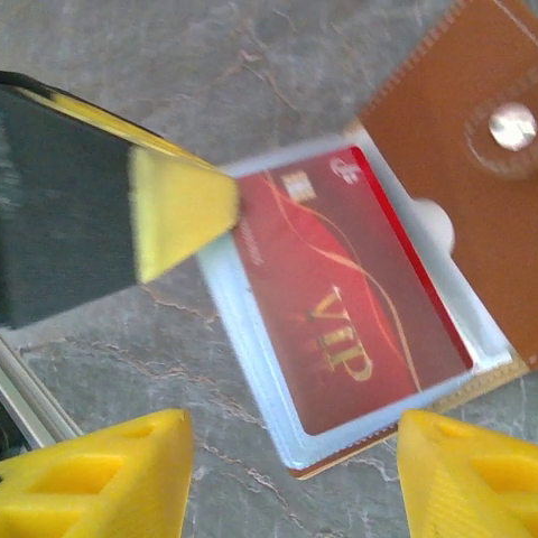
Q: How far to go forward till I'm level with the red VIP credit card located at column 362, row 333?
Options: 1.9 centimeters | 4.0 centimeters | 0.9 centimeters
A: 4.0 centimeters
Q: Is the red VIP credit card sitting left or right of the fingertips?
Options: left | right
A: right
